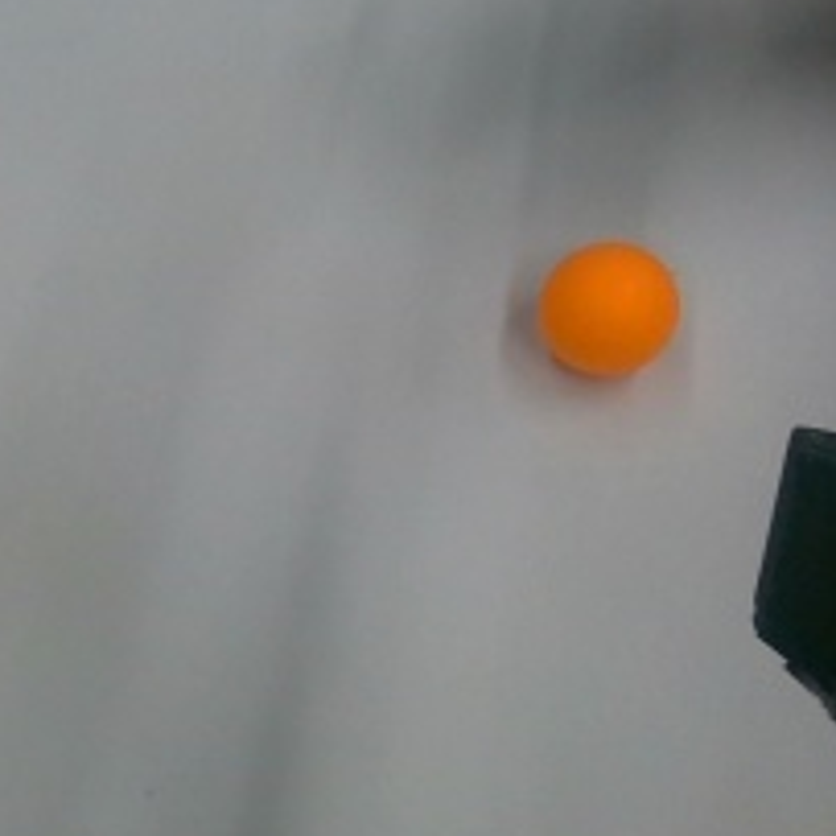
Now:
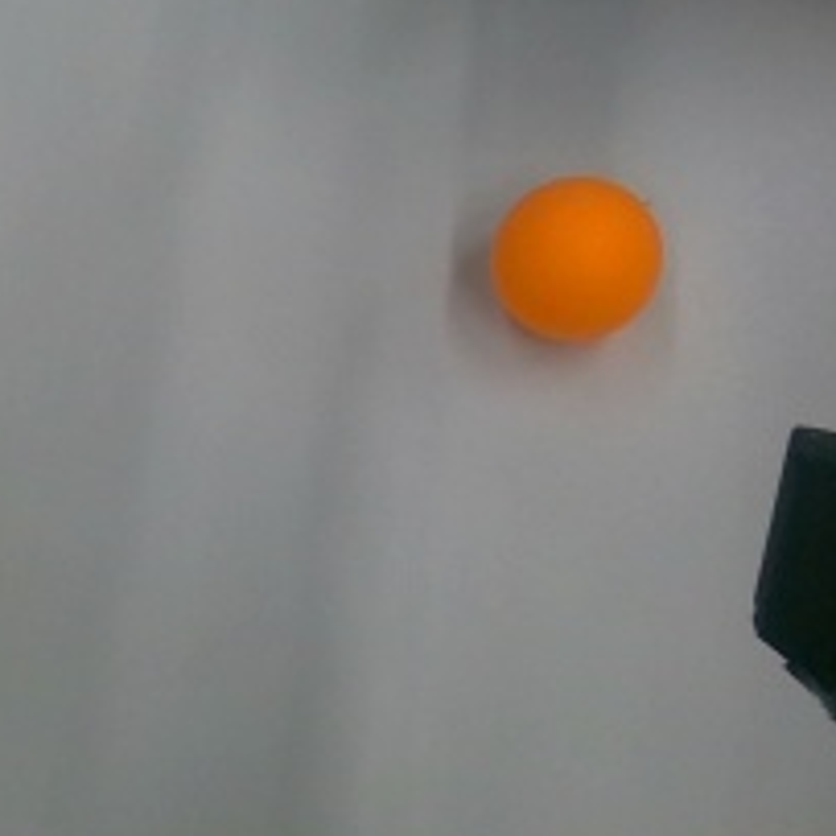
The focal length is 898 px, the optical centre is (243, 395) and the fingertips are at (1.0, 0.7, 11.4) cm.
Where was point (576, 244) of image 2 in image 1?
[606, 292]
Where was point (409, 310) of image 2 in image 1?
[467, 349]
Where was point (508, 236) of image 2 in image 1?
[552, 288]
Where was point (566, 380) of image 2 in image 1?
[598, 410]
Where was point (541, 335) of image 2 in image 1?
[578, 370]
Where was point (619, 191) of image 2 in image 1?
[647, 255]
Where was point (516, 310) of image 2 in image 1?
[558, 350]
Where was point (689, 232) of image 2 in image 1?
[709, 293]
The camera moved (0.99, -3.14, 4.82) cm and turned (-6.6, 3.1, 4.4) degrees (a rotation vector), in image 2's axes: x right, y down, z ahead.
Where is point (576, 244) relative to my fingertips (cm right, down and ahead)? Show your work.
In image 1: (606, 292)
Lens distortion: small
Corrected for the turn = (606, 292) rotated by (6.6, -3.1, -4.4) degrees = (545, 163)
Shift in y = 163 - 244 = -81 px
Pixels from centre = 163 - 395 = -232 px
Depth = (focal length * move down - pixels from centre * move ahead) / shift = (898 * (-3.14) - (-232) * 4.82) / (-81) = (-2819.72 - (-1118.24)) / (-81) = -1701.48 / (-81) = 21.0 cm
Right of the camera = (x - centre x) * depth / focal length = (576 - 243) * 21.0 / 898 = 7.8 cm
Down from the camera = (y - centre y) * depth / focal length = (244 - 395) * 21.0 / 898 = -3.5 cm
Offset = (right, down, depth) - fingertips = (7.8, -3.5, 21.0) - (1.0, 0.7, 11.4) = (6.8, -4.2, 9.6) cm
Between the fingers? no
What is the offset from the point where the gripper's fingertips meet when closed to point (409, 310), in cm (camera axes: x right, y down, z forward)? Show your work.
In image 1: (467, 349)
Lens distortion: small
Corrected for the turn = (467, 349) rotated by (6.6, -3.1, -4.4) degrees = (411, 230)
Shift in y = 230 - 310 = -80 px
Pixels from centre = 230 - 395 = -165 px
Depth = (focal length * move down - pixels from centre * move ahead) / shift = (898 * (-3.14) - (-165) * 4.82) / (-80) = (-2819.72 - (-795.3)) / (-80) = -2024.42 / (-80) = 25.3 cm
Right of the camera = (x - centre x) * depth / focal length = (409 - 243) * 25.3 / 898 = 4.7 cm
Down from the camera = (y - centre y) * depth / focal length = (310 - 395) * 25.3 / 898 = -2.4 cm
Offset = (right, down, depth) - fingertips = (4.7, -2.4, 25.3) - (1.0, 0.7, 11.4) = (3.7, -3.1, 13.9) cm
Between the fingers? no
